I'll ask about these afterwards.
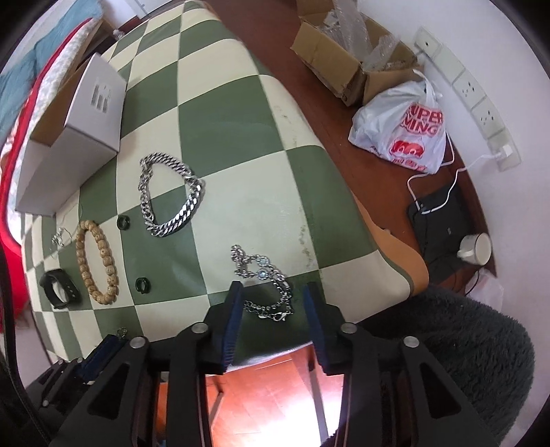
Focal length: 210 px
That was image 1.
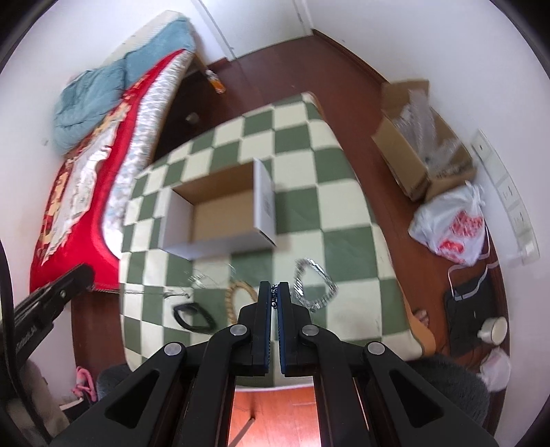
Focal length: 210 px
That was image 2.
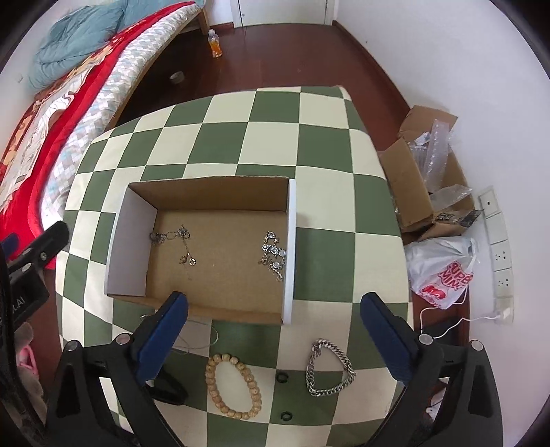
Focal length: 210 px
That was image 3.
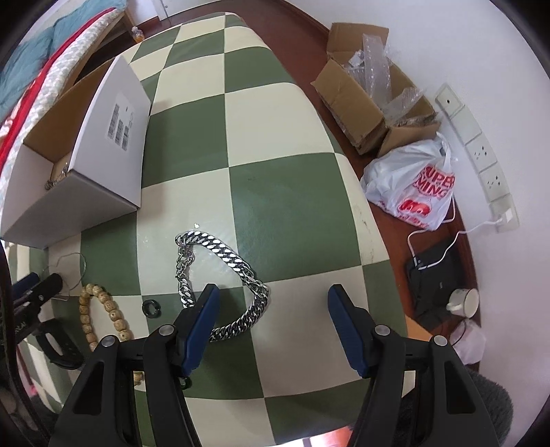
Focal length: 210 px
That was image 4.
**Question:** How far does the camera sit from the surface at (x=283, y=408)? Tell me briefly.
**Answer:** The surface at (x=283, y=408) sits 10.5 cm from the camera.

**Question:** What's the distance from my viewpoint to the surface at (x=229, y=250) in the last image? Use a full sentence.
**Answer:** The range from the camera to the surface at (x=229, y=250) in the last image is 12.4 cm.

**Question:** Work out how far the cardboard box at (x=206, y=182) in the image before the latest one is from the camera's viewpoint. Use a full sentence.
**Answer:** The cardboard box at (x=206, y=182) in the image before the latest one is at a depth of 17.9 cm.

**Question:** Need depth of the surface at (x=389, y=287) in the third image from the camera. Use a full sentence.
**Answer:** The distance between the camera and the surface at (x=389, y=287) in the third image comes out to 20.6 cm.

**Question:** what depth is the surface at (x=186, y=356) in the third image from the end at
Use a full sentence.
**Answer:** From the lens, the surface at (x=186, y=356) in the third image from the end is about 6.1 cm away.

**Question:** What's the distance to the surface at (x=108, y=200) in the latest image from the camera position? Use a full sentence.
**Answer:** The surface at (x=108, y=200) in the latest image appears at a camera distance of 10.3 cm.

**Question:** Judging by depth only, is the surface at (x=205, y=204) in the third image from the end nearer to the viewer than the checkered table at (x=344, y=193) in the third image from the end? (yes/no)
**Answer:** No.

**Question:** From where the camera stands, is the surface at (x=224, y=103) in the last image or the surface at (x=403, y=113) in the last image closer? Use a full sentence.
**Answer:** The surface at (x=224, y=103) in the last image and the surface at (x=403, y=113) in the last image differ in depth, and the closer of them is the surface at (x=224, y=103) in the last image.

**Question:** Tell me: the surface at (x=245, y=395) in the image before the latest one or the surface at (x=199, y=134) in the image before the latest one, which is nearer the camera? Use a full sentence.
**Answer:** Out of the surface at (x=245, y=395) in the image before the latest one and the surface at (x=199, y=134) in the image before the latest one, closest to the camera is the surface at (x=245, y=395) in the image before the latest one.

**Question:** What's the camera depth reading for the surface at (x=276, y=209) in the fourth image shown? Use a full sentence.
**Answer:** The surface at (x=276, y=209) in the fourth image shown appears at a camera distance of 12.9 cm.

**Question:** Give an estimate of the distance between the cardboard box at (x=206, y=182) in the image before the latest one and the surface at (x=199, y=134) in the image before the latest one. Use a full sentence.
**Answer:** distance from the cardboard box at (x=206, y=182) in the image before the latest one to the surface at (x=199, y=134) in the image before the latest one is roughly 14.6 cm

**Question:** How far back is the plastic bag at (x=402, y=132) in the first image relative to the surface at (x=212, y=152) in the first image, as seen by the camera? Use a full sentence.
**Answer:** The depth of the plastic bag at (x=402, y=132) in the first image exceeds that of the surface at (x=212, y=152) in the first image by 25.5 cm.

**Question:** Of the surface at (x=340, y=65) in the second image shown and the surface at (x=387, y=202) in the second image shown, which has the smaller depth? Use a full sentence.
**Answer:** Comparing the surface at (x=340, y=65) in the second image shown and the surface at (x=387, y=202) in the second image shown, the smaller distance from the camera belongs to the surface at (x=387, y=202) in the second image shown.

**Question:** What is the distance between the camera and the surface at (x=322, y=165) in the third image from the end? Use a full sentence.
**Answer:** The z-distance from the camera to the surface at (x=322, y=165) in the third image from the end is 33.5 cm.

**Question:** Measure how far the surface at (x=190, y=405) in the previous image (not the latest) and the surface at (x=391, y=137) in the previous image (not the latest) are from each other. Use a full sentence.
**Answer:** The surface at (x=391, y=137) in the previous image (not the latest) lies at a distance from the surface at (x=190, y=405) in the previous image (not the latest) of about 108.7 cm.

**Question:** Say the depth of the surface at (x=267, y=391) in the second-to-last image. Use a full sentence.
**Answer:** The surface at (x=267, y=391) in the second-to-last image sits 18.1 cm from the camera.

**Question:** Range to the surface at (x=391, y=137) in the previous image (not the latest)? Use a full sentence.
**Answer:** The z-distance from the camera to the surface at (x=391, y=137) in the previous image (not the latest) is 78.1 cm.

